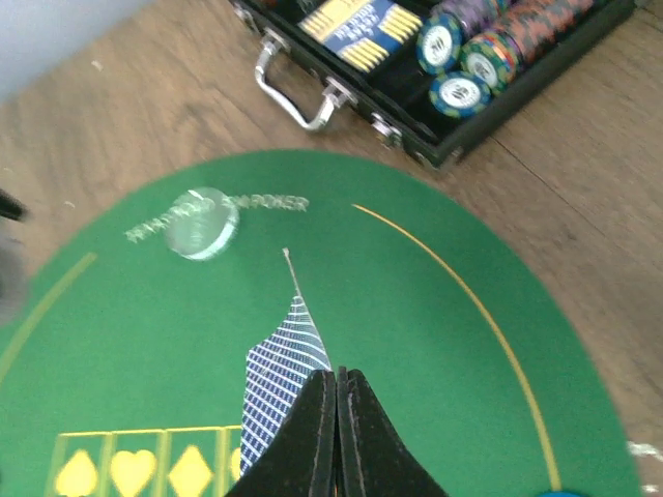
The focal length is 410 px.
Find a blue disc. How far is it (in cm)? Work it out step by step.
Location: (459, 93)
Endpoints: (429, 94), (490, 94)
Span in pixels = 490 - 429 = 61 px
True span ≈ 4.1 cm
Distance = focal length * true span / span in pixels = 410 * 4.1 / 61 = 27.6 cm
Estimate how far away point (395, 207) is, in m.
0.286
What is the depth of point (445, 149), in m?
0.260
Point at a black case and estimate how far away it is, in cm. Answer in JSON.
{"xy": [440, 144], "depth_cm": 26.1}
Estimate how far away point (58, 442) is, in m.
0.292
